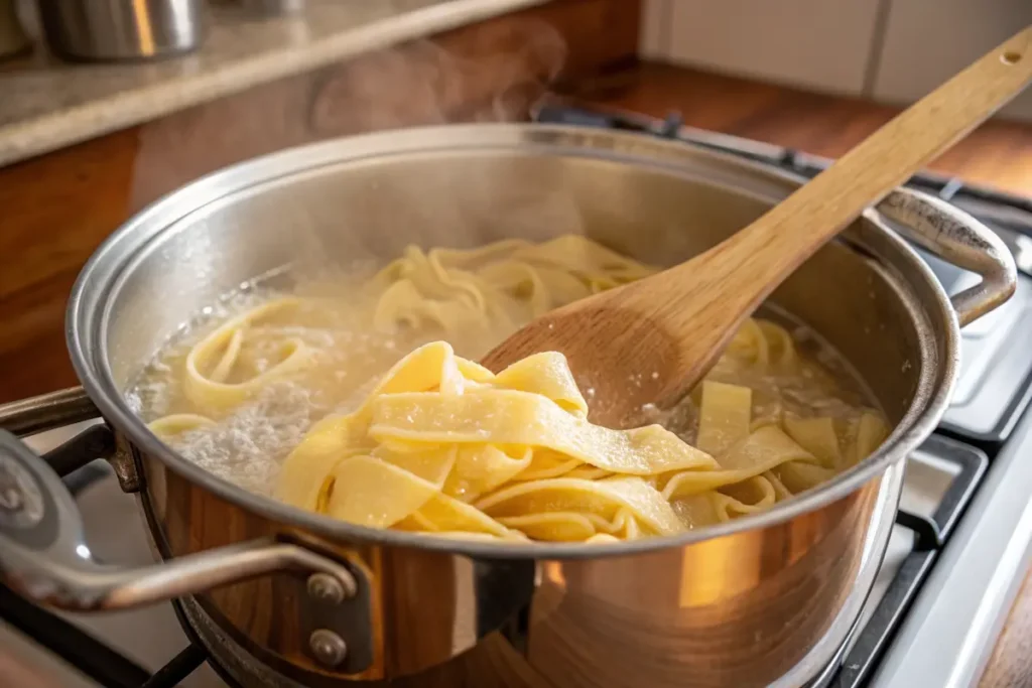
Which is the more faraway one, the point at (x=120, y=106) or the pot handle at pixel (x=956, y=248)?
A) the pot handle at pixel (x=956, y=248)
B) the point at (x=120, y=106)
B
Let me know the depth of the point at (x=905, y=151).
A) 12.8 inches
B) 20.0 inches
B
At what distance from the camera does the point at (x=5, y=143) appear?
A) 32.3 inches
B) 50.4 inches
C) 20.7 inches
C
